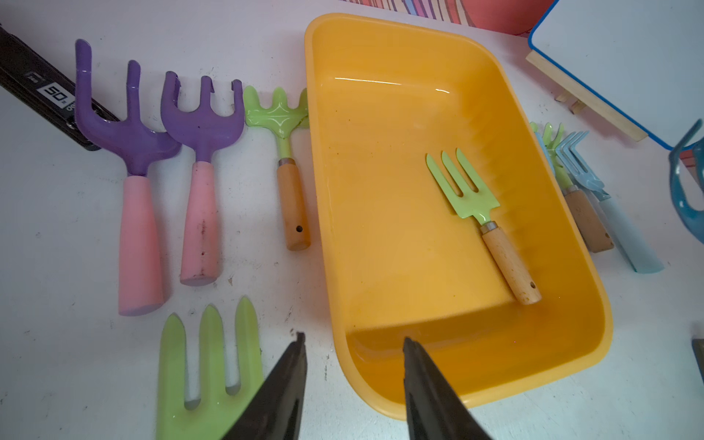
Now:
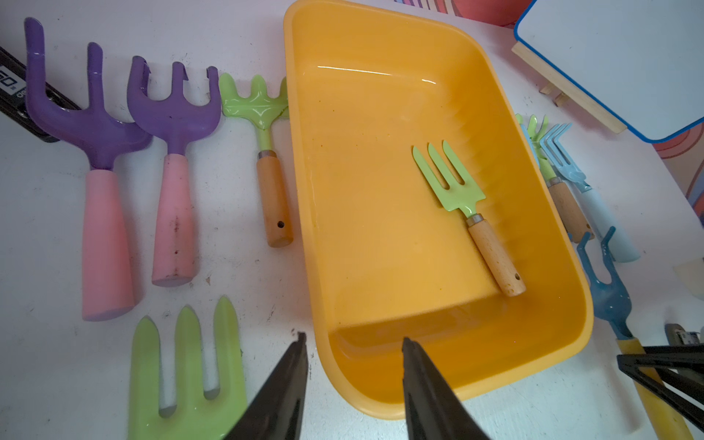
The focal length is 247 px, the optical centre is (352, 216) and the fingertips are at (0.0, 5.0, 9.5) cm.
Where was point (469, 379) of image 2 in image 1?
[482, 385]
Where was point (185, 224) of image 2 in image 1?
[211, 228]
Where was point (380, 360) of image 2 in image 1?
[395, 364]
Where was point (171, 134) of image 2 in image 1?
[199, 143]
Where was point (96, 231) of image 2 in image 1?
[132, 232]
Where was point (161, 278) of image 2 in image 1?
[188, 278]
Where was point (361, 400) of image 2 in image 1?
[380, 402]
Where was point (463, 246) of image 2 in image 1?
[477, 253]
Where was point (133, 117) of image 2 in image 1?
[165, 128]
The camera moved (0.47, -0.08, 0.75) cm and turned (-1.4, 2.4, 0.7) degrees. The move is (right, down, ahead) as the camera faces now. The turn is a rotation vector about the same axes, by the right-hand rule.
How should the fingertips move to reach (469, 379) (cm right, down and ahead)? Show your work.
Same point in image 1: (482, 385)
Lens distortion: small
With the camera's turn undone = (482, 385) rotated by (1.4, -2.4, -0.7) degrees = (469, 371)
Parallax in y = 371 - 379 = -8 px, too small to triangulate
Depth ≈ 17.1 cm
Right of the camera ≈ 8.1 cm
Down from the camera ≈ 10.6 cm
Offset = (right, down, depth) - fingertips = (8.1, 10.6, 17.1) - (0.0, 5.0, 9.5) = (8.1, 5.6, 7.6) cm
Would closing now pinch that exact spot? no
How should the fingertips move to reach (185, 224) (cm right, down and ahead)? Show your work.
Same point in image 1: (211, 228)
Lens distortion: small
With the camera's turn undone = (211, 228) rotated by (1.4, -2.4, -0.7) degrees = (197, 224)
Parallax in x = 197 - 185 = 12 px
Pixels from centre = 197 - 352 = -155 px
Depth = (focal length * move right - pixels from centre * move ahead) / parallax = (247 * 0.47 - (-155) * 0.75) / 12 = (116.09 - (-116.25)) / 12 = 232.34 / 12 = 19.4 cm
Right of the camera = (x - centre x) * depth / focal length = (185 - 352) * 19.4 / 247 = -13.1 cm
Down from the camera = (y - centre y) * depth / focal length = (224 - 216) * 19.4 / 247 = 0.6 cm
Offset = (right, down, depth) - fingertips = (-13.1, 0.6, 19.4) - (0.0, 5.0, 9.5) = (-13.1, -4.4, 9.9) cm
Would closing now pinch that exact spot? no
